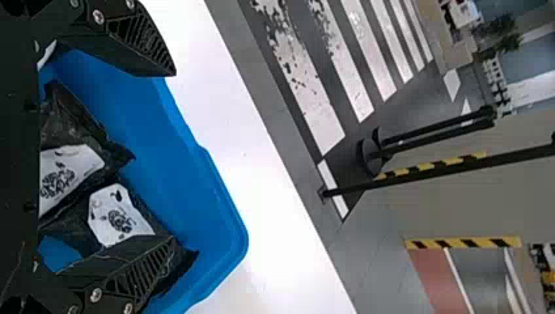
depth of the surface at x=462, y=187
Use a full sentence.

The surface at x=462, y=187 lies at roughly 2.04 m from the camera.

What is the distance between the camera and the surface at x=189, y=208? Use a full sentence.

In this image, the depth of the surface at x=189, y=208 is roughly 0.30 m.

Range to the surface at x=271, y=80? Use a full sentence.

Looking through the camera, the surface at x=271, y=80 is about 1.73 m away.

depth of the surface at x=216, y=114
Use a full sentence.

From the viewpoint of this photo, the surface at x=216, y=114 is 0.40 m away.

Depth-wise, which is further back, the surface at x=257, y=102 or the surface at x=508, y=71? Use a full sentence.

Seen from the camera, of the surface at x=257, y=102 and the surface at x=508, y=71 the further one is the surface at x=508, y=71.

How far is the surface at x=365, y=148 from where the picture was taken? Use a full sentence.

From where the picture was taken, the surface at x=365, y=148 is about 2.36 m away.

